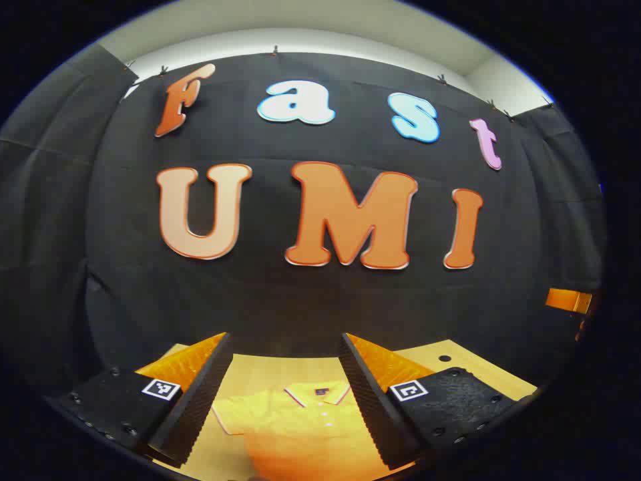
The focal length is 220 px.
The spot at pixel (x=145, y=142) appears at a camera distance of 0.486 metres.
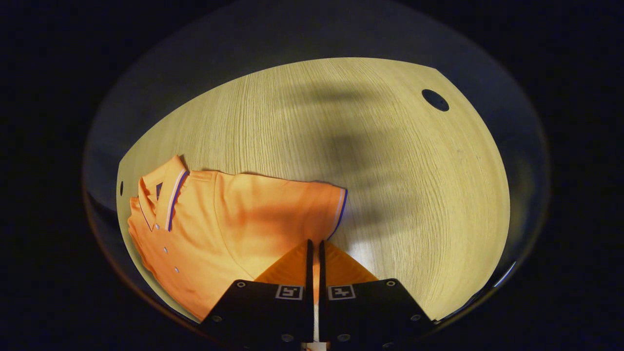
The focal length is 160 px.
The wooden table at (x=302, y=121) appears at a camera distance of 0.169 metres.
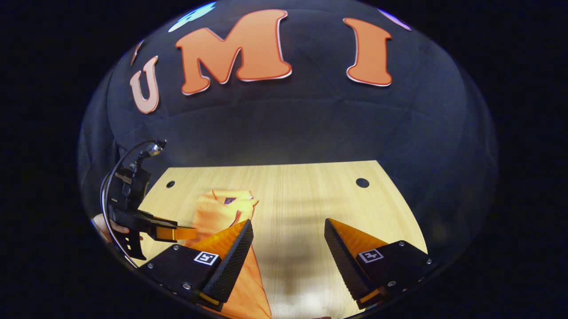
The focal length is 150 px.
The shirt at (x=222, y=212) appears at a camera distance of 0.392 metres.
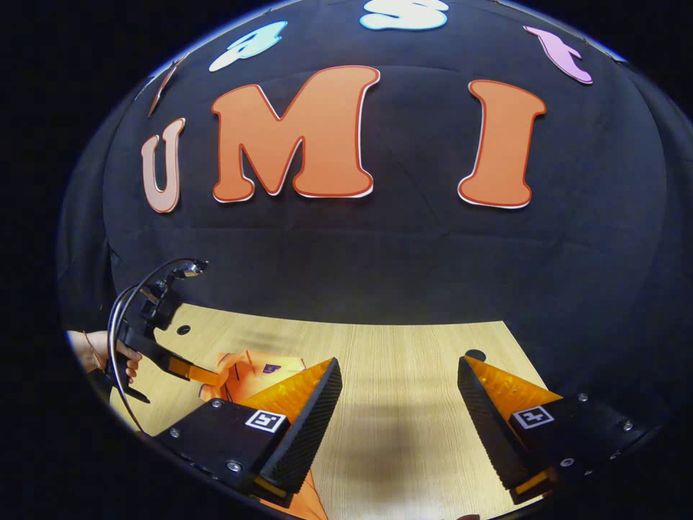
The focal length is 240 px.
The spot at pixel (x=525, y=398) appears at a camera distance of 0.064 metres.
